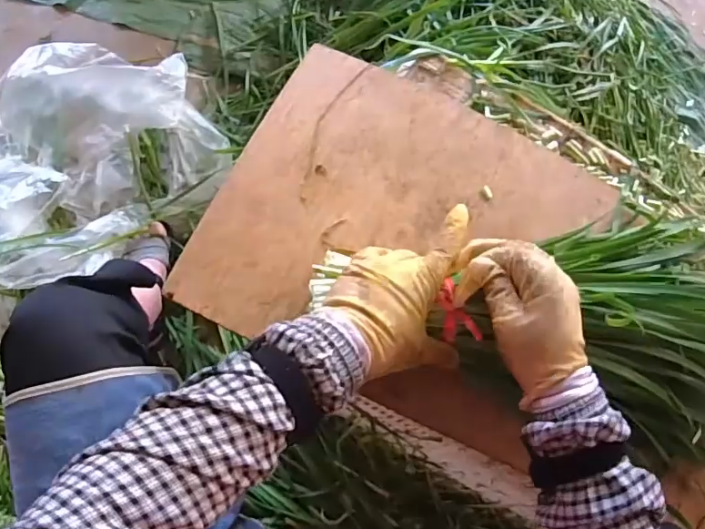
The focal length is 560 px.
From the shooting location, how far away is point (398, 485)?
2.450 ft

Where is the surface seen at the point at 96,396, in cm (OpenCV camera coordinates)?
(-20.1, 10.1, 39.7)

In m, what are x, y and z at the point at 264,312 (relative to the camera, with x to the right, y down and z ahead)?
(-0.081, 0.044, 0.512)

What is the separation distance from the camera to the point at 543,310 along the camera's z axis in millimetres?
366

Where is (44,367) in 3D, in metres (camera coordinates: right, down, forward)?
(-0.247, 0.078, 0.394)

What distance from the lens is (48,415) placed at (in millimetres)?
376

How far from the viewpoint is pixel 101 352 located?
411mm

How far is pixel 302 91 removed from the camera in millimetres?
601

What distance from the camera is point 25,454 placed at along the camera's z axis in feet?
1.236

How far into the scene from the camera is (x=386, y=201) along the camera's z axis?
1.828 ft

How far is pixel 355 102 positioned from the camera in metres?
0.602

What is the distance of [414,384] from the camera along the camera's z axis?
50.1cm
